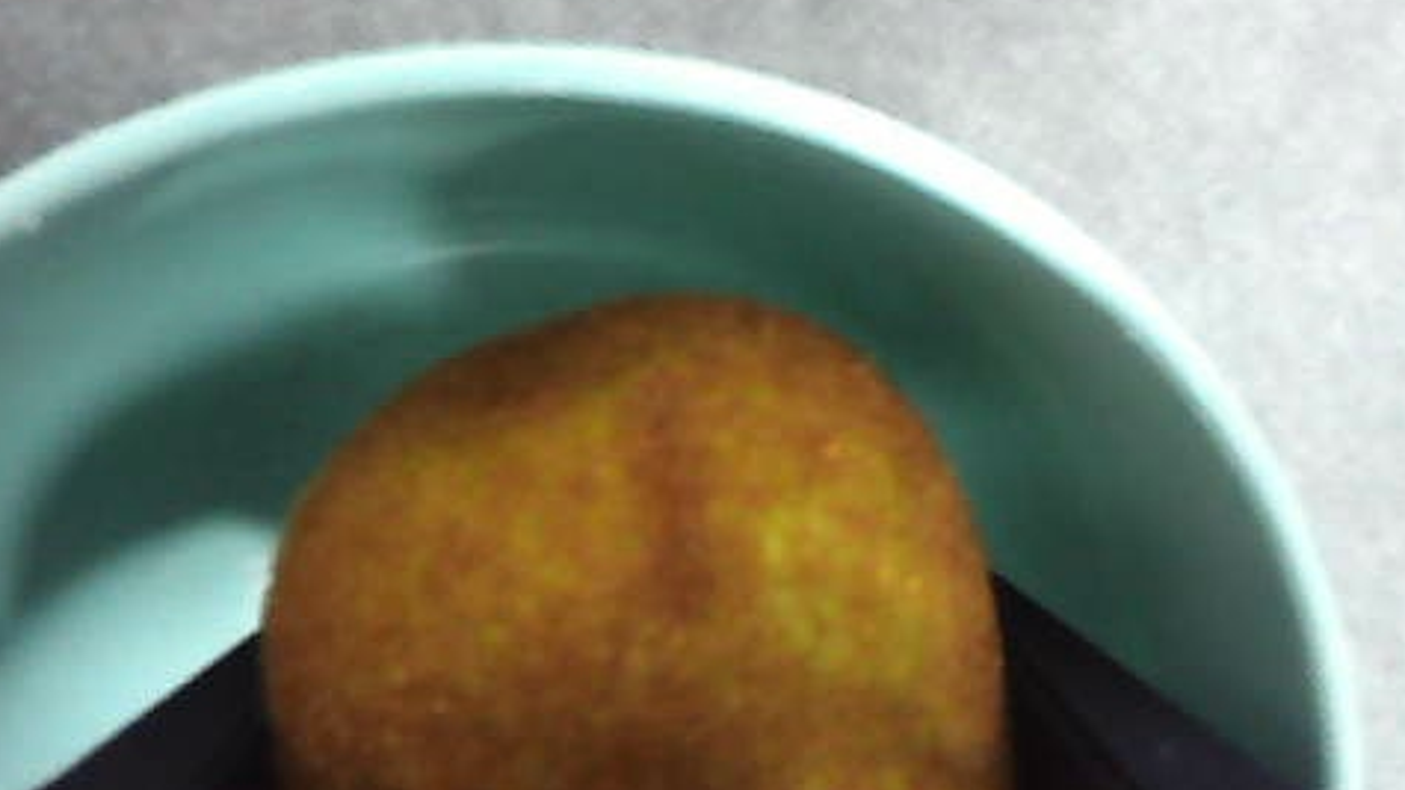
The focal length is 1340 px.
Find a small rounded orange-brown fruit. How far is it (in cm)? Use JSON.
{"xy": [634, 643], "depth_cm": 7.9}
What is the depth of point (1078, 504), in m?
0.123
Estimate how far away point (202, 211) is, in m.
0.093
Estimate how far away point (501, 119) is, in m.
0.095
